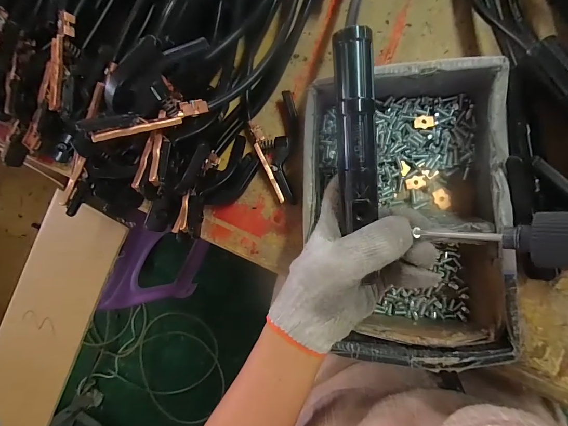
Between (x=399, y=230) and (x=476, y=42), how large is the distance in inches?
9.48

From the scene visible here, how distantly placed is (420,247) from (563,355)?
0.728 ft

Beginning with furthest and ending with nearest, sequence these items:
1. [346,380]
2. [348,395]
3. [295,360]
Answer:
[346,380] > [348,395] > [295,360]

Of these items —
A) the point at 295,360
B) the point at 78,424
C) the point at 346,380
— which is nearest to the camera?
the point at 295,360

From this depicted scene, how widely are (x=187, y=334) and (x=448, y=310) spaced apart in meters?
1.127

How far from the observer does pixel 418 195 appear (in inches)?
12.69

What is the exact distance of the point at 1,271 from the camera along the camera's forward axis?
2.524 feet

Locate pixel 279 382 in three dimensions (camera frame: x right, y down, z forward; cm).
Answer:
(-0.4, 14.0, 25.6)

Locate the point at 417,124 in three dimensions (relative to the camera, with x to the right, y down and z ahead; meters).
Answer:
(0.133, -0.088, 0.311)

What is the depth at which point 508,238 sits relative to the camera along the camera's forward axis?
0.182 m

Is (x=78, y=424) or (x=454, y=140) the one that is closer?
(x=454, y=140)

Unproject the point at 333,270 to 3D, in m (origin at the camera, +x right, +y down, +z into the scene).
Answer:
(0.036, 0.042, 0.227)

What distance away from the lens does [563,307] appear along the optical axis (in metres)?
0.306

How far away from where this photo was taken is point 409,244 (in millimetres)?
227

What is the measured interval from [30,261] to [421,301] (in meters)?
0.584

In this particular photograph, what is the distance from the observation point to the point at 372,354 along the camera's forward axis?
0.276 meters

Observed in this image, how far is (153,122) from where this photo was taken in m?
0.255

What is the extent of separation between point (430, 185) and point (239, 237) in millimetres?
211

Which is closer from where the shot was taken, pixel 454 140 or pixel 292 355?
pixel 292 355

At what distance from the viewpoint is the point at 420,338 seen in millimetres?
277

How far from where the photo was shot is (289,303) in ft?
0.803

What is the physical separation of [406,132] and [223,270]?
41.88 inches

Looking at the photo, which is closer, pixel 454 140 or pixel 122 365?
pixel 454 140
